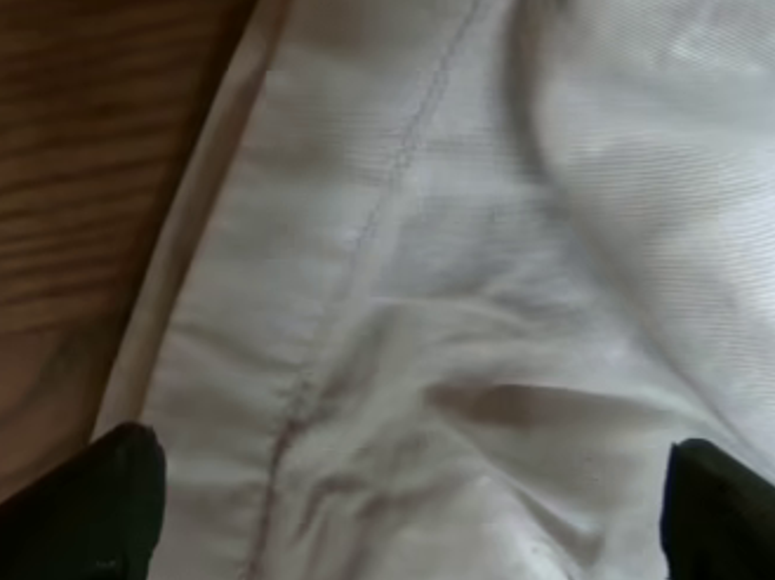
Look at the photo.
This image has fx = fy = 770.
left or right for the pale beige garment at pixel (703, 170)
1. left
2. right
2
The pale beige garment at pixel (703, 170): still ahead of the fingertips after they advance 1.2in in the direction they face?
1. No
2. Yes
2
